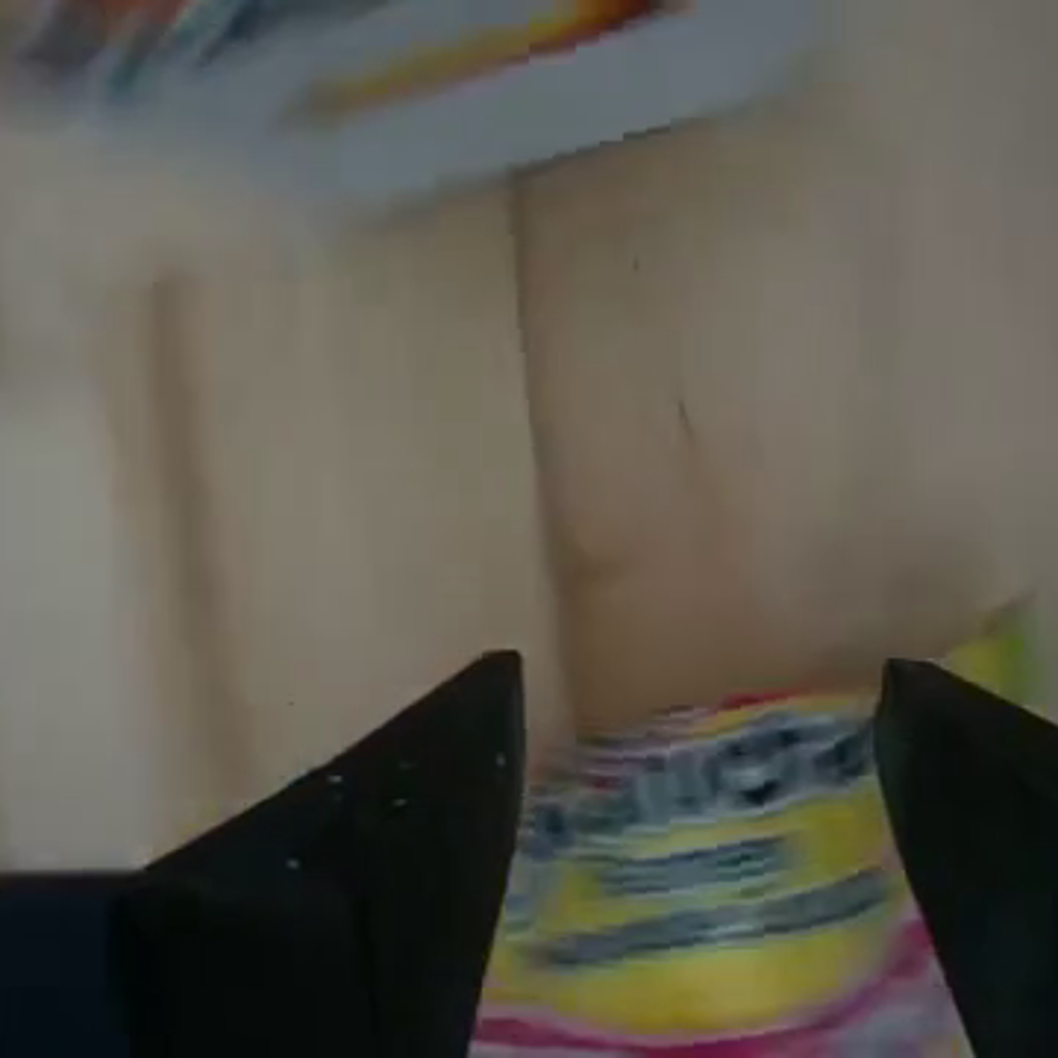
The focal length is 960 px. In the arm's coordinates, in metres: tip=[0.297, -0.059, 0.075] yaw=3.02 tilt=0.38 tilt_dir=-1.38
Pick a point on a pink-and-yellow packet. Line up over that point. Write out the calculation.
Pink-and-yellow packet: pixel (709, 880)
Where the gripper would land: (734, 637)
Gap right in the picture ≈ -0.003 m
Gap up in the picture ≈ -0.041 m
Picture right, in the arm's axes = (cos(yaw), sin(yaw)) = (cos(3.02), sin(3.02)) = (-0.993, 0.121)
Picture up, in the arm's axes = (-sin(yaw), cos(yaw)) = (-0.121, -0.993)
Move = gap right · picture right + gap up · picture up = -0.003 · (-0.993, 0.121) + (-0.041) · (-0.121, -0.993) = (0.008, 0.040) m
Target = tip + move = (0.297, -0.059) + (0.008, 0.040) = (0.305, -0.019) m
Length of the move = √(0.008² + 0.040²) = 0.041 m
Already lined up (within 0.02 m)? 0.041 ≥ 0.02, so no
